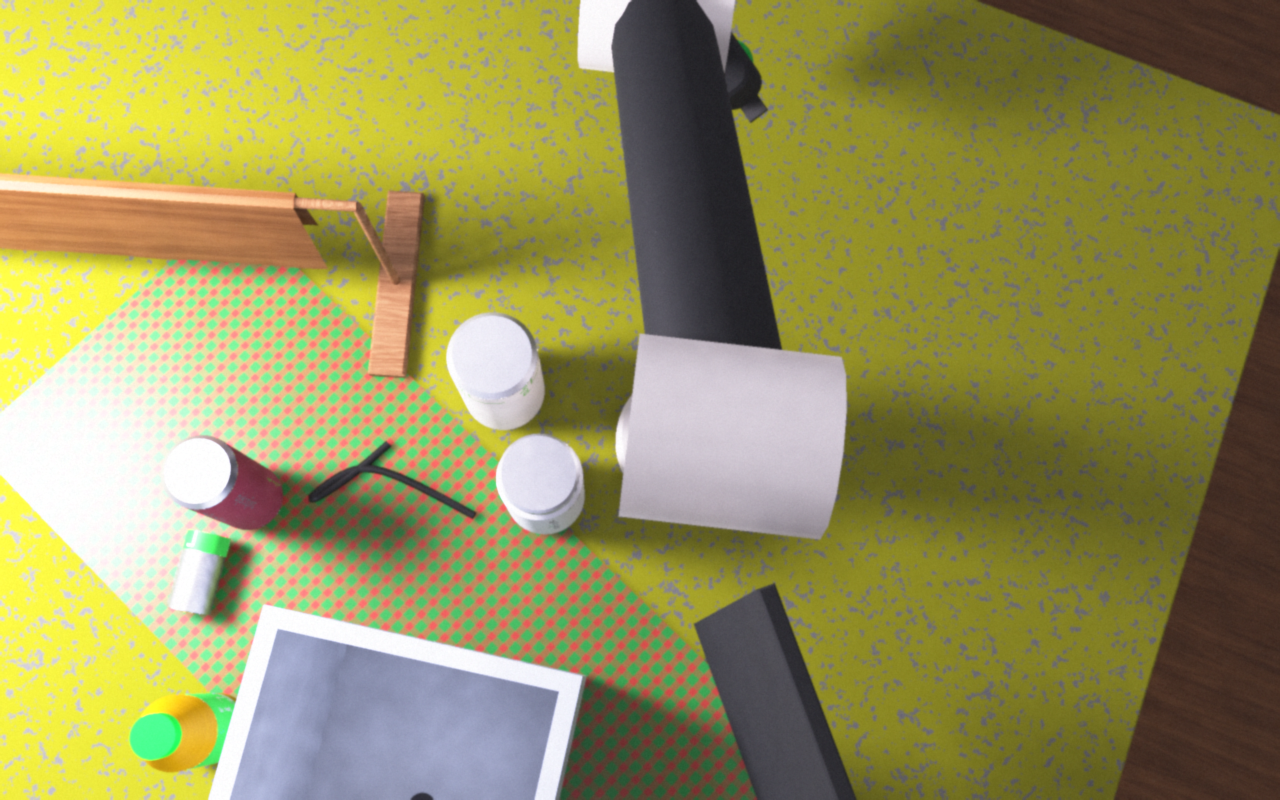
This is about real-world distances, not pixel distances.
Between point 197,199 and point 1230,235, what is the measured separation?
84.6 cm

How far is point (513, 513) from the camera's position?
0.907 meters

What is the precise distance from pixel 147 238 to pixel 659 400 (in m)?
0.558

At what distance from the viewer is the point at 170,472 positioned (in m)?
0.852

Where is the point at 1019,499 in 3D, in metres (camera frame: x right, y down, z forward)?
(0.311, 0.082, 1.004)

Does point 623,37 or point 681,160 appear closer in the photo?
point 681,160

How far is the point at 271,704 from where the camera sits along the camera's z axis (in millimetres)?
773

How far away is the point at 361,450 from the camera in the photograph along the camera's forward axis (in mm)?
995

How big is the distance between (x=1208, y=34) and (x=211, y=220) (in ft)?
5.696

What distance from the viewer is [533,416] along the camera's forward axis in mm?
1000

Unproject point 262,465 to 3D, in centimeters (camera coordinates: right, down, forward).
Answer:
(-29.6, 5.1, 96.0)

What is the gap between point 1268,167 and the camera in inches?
42.34

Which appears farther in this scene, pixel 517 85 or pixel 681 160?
pixel 517 85

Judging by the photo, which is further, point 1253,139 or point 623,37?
point 1253,139

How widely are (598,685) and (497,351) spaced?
0.910 ft

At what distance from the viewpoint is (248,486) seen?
887 millimetres

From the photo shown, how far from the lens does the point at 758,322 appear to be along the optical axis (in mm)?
571

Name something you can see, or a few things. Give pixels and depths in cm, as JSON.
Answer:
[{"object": "jar", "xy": [541, 483], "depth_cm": 87.4}, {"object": "can", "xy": [497, 370], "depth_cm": 88.9}]
